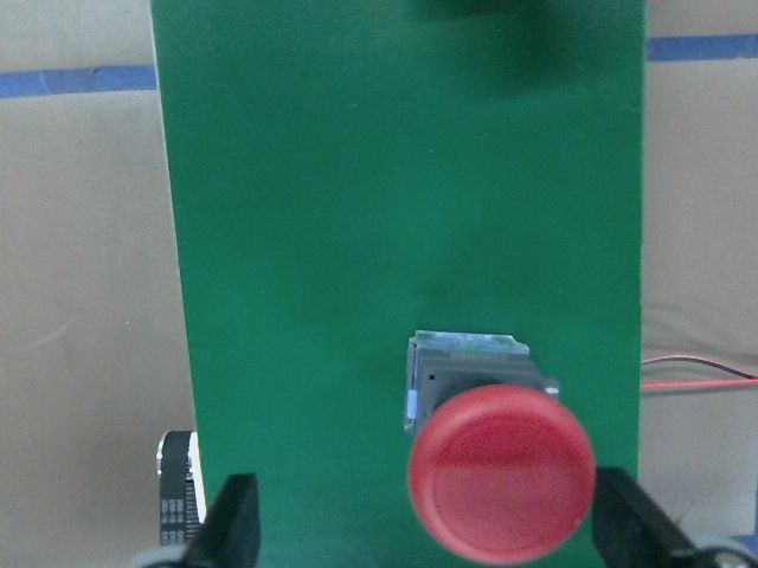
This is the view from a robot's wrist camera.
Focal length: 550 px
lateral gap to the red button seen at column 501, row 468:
right by 0.7 in
